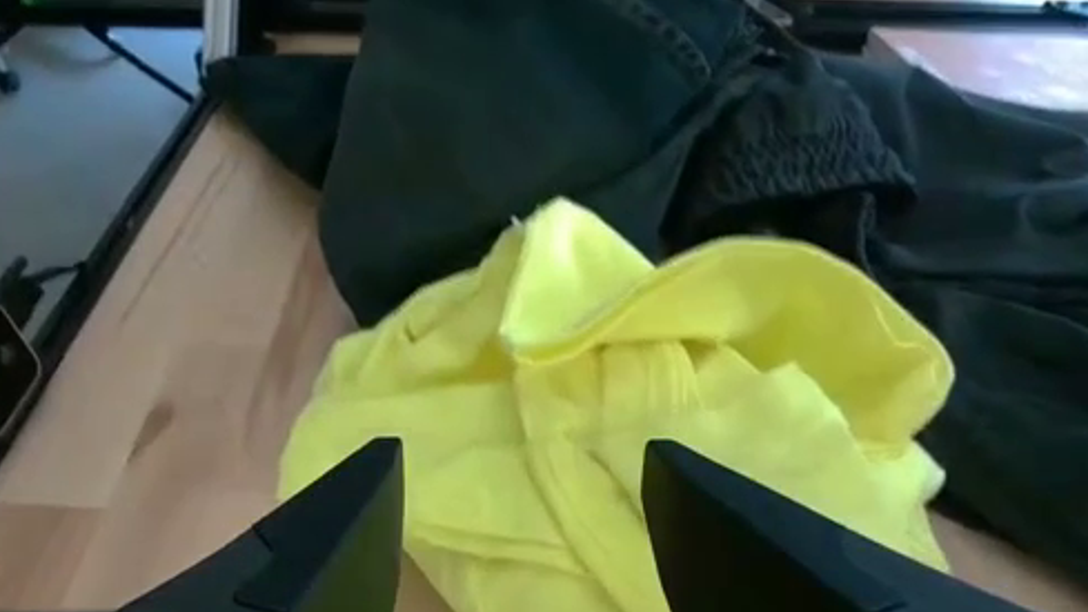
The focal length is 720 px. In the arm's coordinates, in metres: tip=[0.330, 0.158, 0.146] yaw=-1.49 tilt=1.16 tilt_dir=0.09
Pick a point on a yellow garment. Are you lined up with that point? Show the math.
Yellow garment: at (804, 406)
Going straight down, the gripper lands: below the image
Gap right in the image: about 0.087 m
Gap up in the image: about 0.076 m
Image right, in the arm's axes = (cos(yaw), sin(yaw)) = (cos(-1.49), sin(-1.49)) = (0.081, -0.997)
Image up, in the arm's axes = (-sin(yaw), cos(yaw)) = (0.997, 0.081)
Move = gap right * image right + gap up * image up = 0.087 * (0.081, -0.997) + 0.076 * (0.997, 0.081) = (0.083, -0.081) m
Target = tip + move = (0.330, 0.158) + (0.083, -0.081) = (0.413, 0.077) m
Distance to move = sqrt(0.083^2 + (-0.081)^2) = 0.116 m
Lined up (within 0.02 m)? 0.116 >= 0.02, so no
